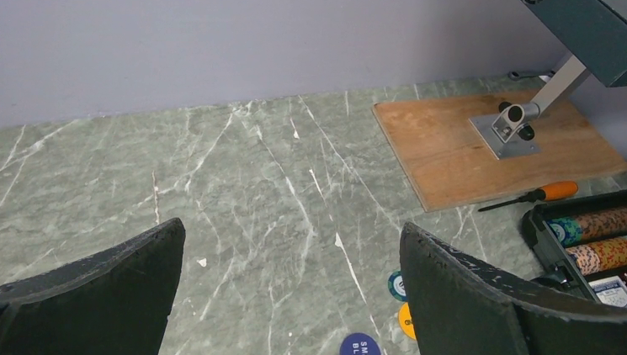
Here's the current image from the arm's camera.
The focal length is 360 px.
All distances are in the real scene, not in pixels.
| dist the spot at (x=77, y=214) to the spot at (x=369, y=182) | 40.1 centimeters |
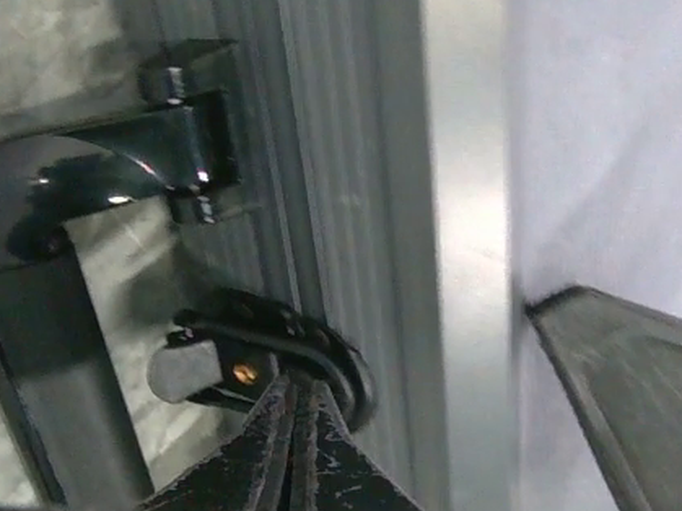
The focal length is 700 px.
| dist the spot at (x=90, y=358) to the spot at (x=679, y=266) | 22.0 centimeters |
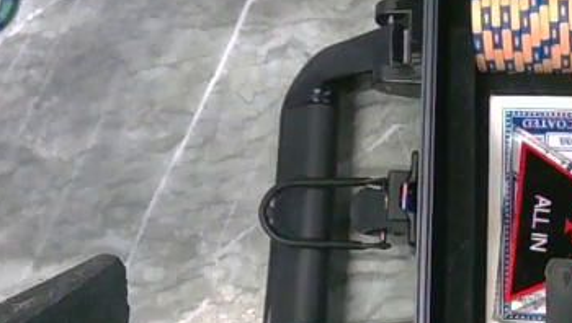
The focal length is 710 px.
| dist the spot at (x=499, y=4) to the spot at (x=216, y=206) | 14.0 centimeters |
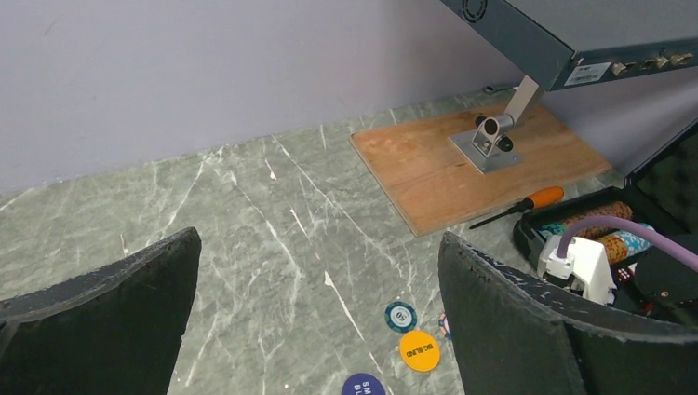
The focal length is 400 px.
| dist the spot at (x=495, y=138) to the spot at (x=436, y=119) | 13.1 centimeters |
